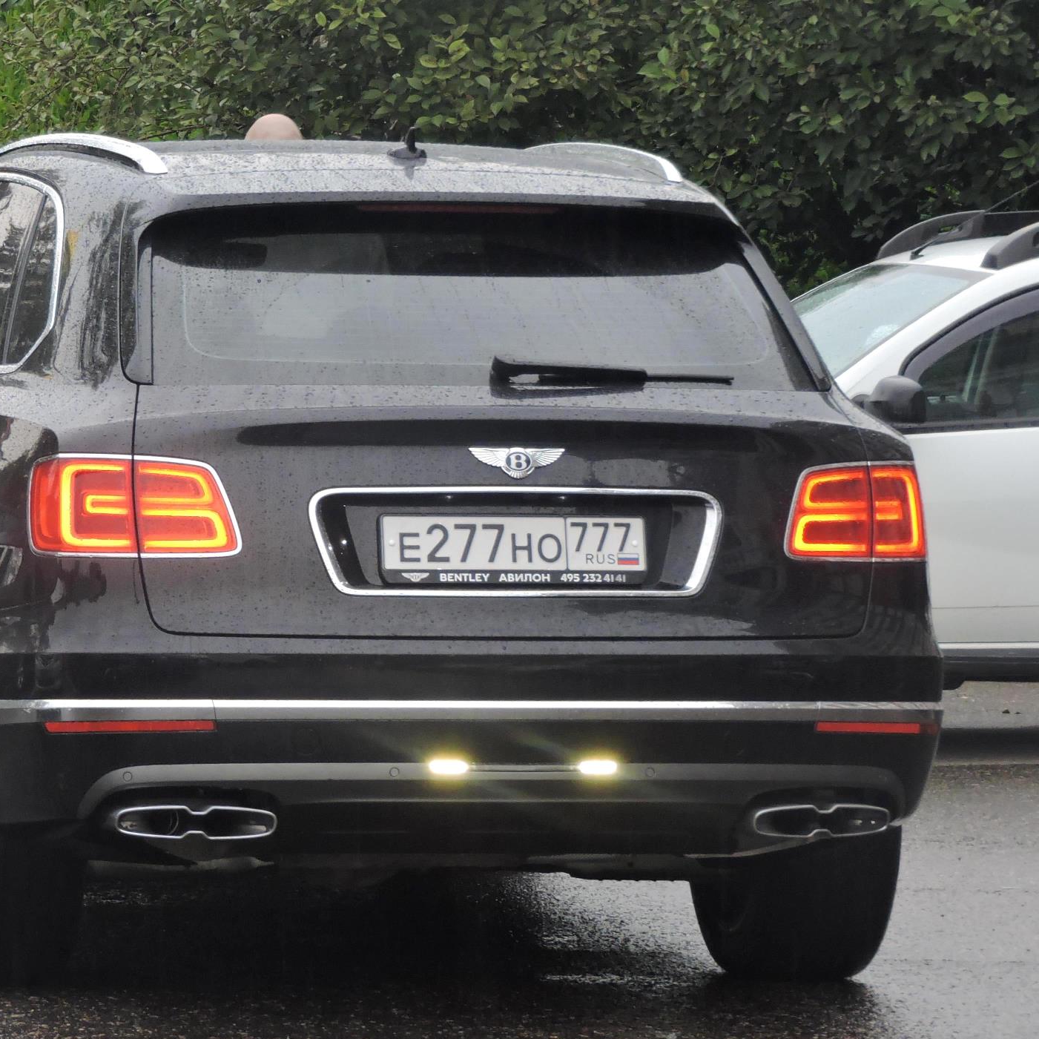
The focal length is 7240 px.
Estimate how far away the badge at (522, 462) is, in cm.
1387.2
